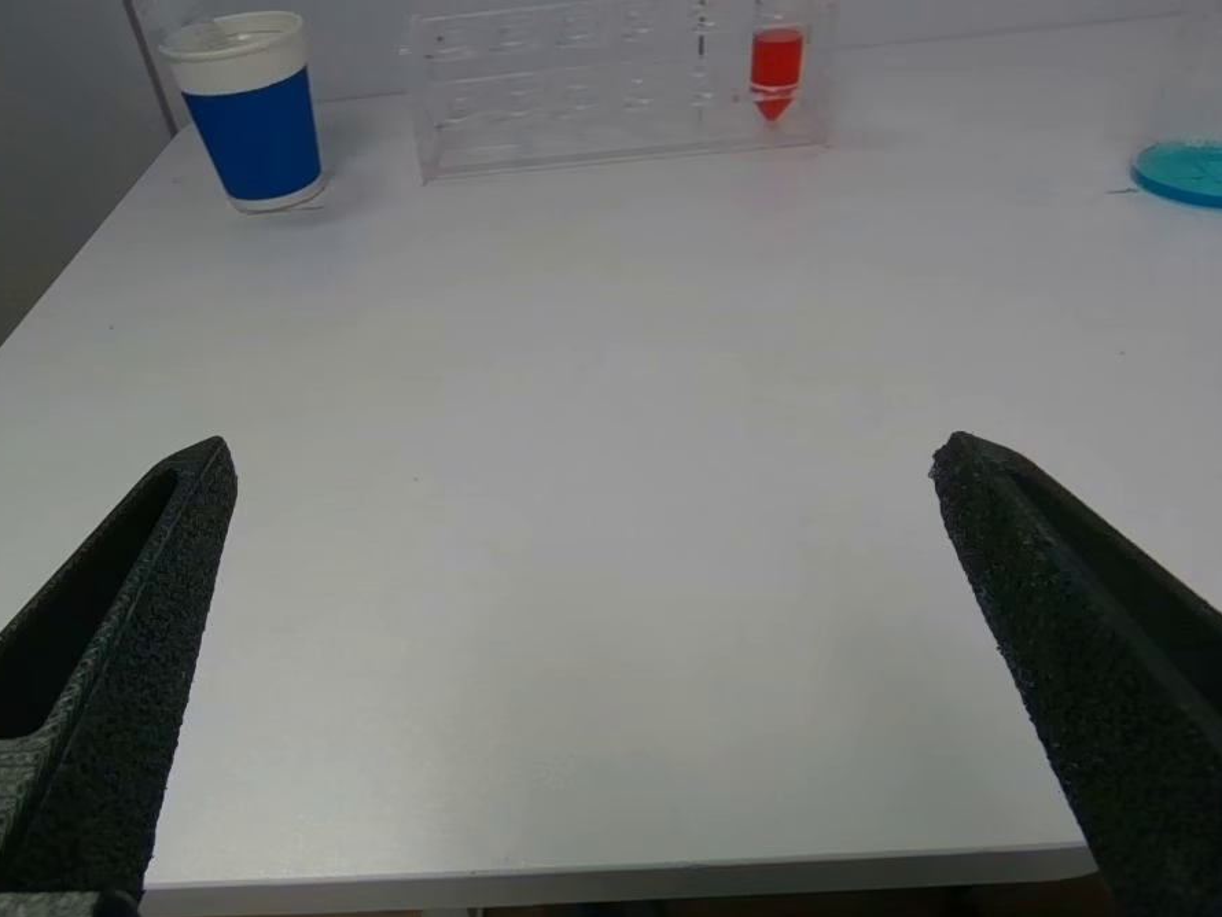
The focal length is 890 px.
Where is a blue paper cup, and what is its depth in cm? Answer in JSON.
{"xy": [236, 56], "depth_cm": 45.8}
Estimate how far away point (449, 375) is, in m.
0.370
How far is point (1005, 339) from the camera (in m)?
0.344
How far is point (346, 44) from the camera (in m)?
0.646
